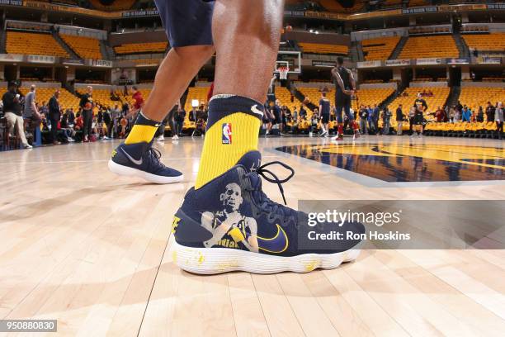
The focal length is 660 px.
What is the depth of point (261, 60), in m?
1.168
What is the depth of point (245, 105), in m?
1.158
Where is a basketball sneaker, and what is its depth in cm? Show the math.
Position in the image: (248, 227)
Endpoints: (176, 214), (357, 249)
Apparent size = √((357 - 176)² + (249 - 214)²) = 184 px
True size ≈ 31.4 cm
Depth = focal length · true size / apparent size = 660 · 31.4 / 184 = 112.6 cm
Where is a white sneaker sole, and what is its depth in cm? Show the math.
Position in the image: (252, 261)
Endpoints: (173, 259), (353, 259)
Apparent size = 353 - 173 = 180 px
True size ≈ 30.1 cm
Depth = focal length · true size / apparent size = 660 · 30.1 / 180 = 110.4 cm
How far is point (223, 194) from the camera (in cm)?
113.0
